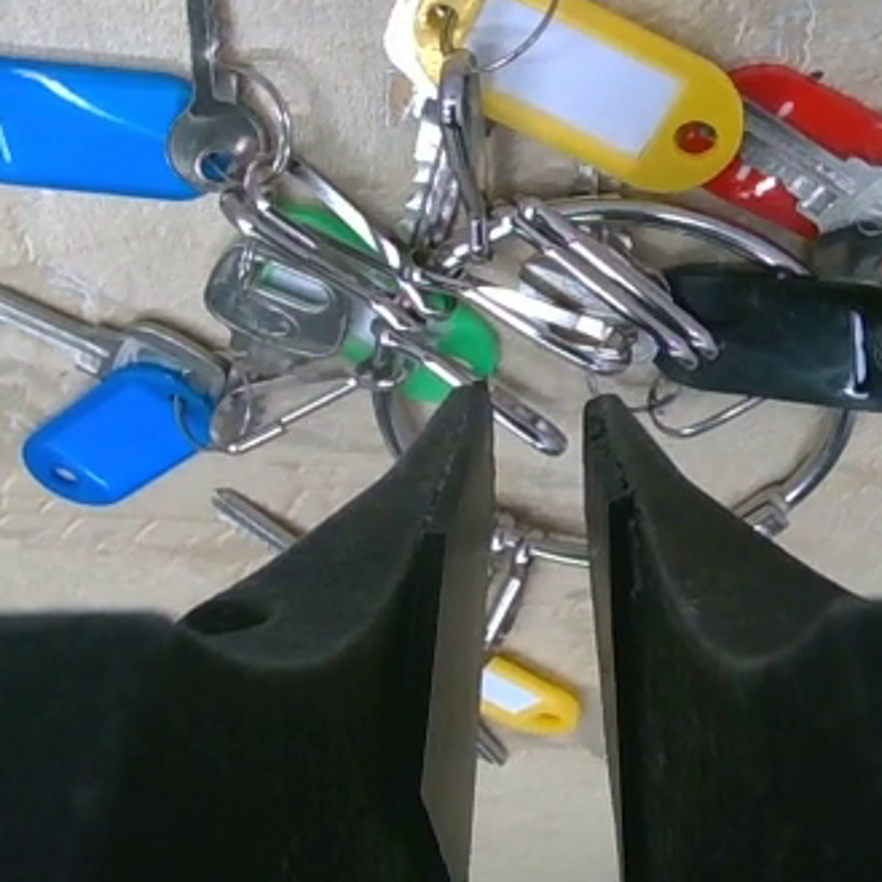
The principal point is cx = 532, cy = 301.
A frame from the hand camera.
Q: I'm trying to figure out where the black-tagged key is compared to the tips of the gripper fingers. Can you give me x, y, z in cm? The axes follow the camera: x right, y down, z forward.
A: [4.5, -1.0, 0.9]
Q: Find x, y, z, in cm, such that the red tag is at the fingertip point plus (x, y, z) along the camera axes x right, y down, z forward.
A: [4.4, -4.2, 0.1]
